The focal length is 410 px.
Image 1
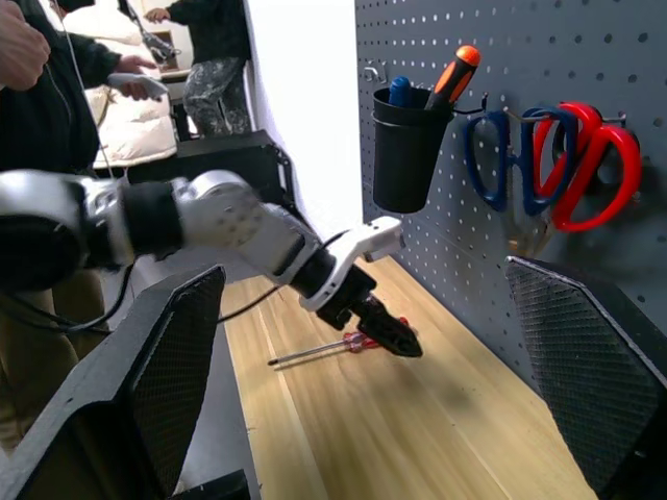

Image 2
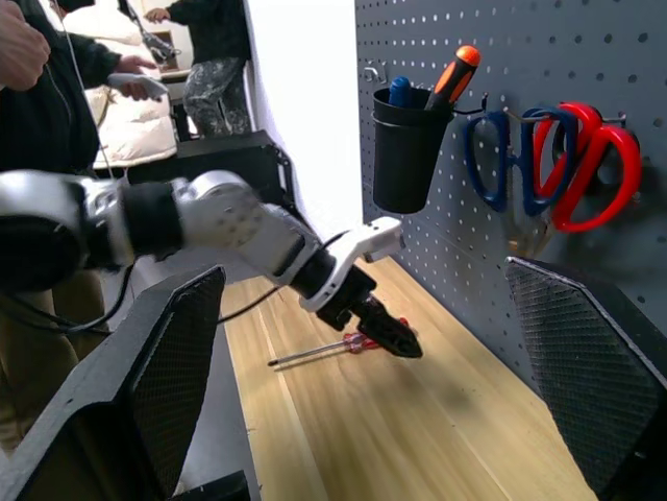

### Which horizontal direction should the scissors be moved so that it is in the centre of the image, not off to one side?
Left

